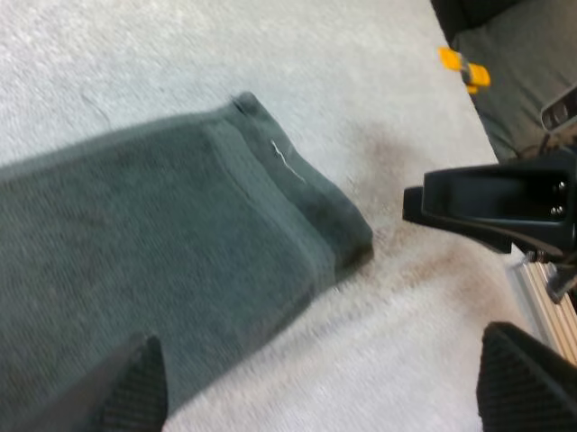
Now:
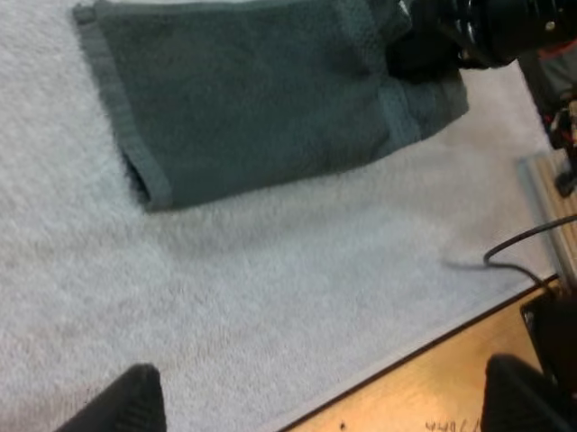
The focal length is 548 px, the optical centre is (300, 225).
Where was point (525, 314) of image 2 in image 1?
out of view
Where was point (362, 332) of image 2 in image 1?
out of view
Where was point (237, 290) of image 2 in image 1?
out of view
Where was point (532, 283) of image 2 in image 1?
hidden
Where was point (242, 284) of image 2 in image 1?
out of view
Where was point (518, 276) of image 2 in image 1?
hidden
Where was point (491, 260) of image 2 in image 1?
hidden
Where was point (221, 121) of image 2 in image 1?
[233, 286]
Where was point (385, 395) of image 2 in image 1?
out of view
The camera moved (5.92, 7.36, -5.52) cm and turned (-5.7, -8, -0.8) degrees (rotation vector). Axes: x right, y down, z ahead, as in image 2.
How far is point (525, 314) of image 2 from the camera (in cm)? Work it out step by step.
Match in image 1: out of view, so can't triangulate
Depth by eye ≈ 50.4 cm
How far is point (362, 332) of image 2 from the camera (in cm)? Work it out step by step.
Match in image 1: out of view, so can't triangulate
Depth by eye ≈ 39.6 cm
